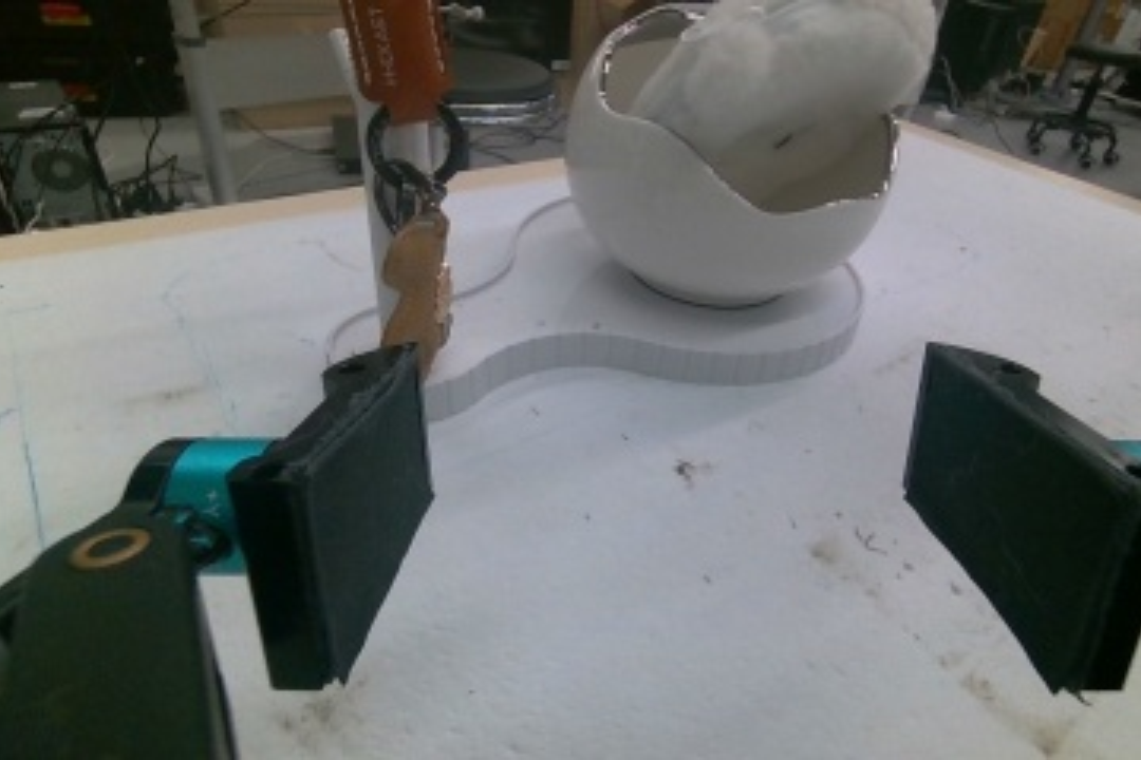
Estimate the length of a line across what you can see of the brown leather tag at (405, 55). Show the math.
Real span ~ 2.3 cm
Opposite edges: (356, 65), (443, 48)
Span in pixels = sqrt((443 - 356)**2 + (65 - 48)**2) = 89 px
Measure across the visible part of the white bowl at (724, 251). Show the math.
Real span ~ 12.2 cm
Opposite edges: (575, 98), (855, 245)
Span in pixels = sqrt((855 - 575)**2 + (245 - 98)**2) = 316 px
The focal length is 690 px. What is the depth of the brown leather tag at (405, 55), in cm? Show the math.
Distance from the camera = focal length * real span / span in pixels = 690 * 2.3 / 89 = 17.8 cm
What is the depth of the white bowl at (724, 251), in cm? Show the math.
Distance from the camera = focal length * real span / span in pixels = 690 * 12.2 / 316 = 26.6 cm
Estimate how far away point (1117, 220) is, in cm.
50.6
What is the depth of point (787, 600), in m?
0.190
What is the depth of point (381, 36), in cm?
17.1
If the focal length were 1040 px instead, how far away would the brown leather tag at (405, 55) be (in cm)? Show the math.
Distance from the camera = focal length * real span / span in pixels = 1040 * 2.3 / 89 = 26.9 cm
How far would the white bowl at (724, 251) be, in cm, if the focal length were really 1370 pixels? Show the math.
Distance from the camera = focal length * real span / span in pixels = 1370 * 12.2 / 316 = 52.9 cm
